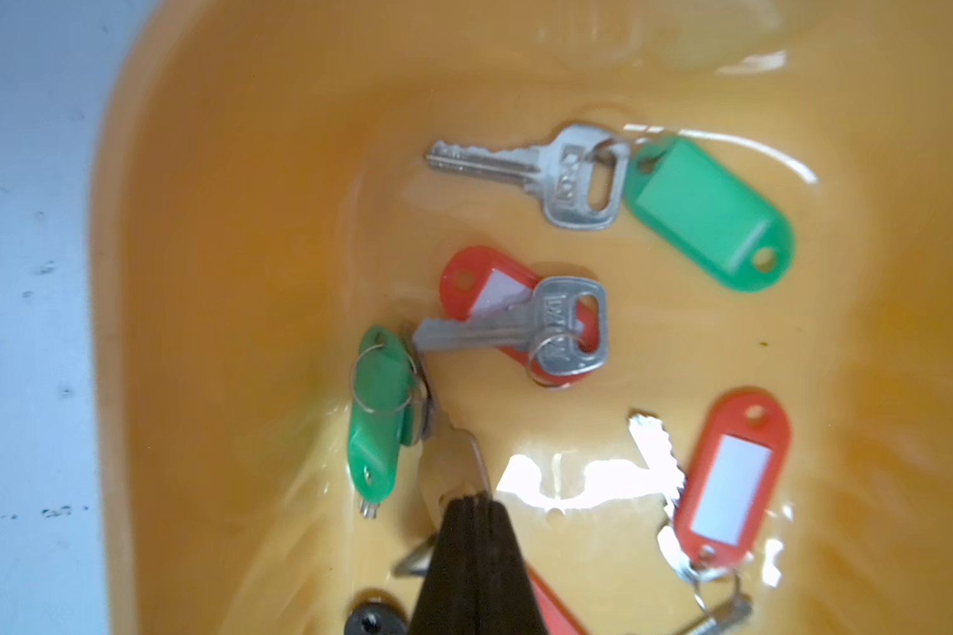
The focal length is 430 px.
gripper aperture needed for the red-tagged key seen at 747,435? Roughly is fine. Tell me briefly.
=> The physical width of the red-tagged key seen at 747,435 comes out to 23 mm.
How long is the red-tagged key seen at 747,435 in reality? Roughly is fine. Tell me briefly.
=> Measured along its longest side, the red-tagged key seen at 747,435 is about 53 mm.
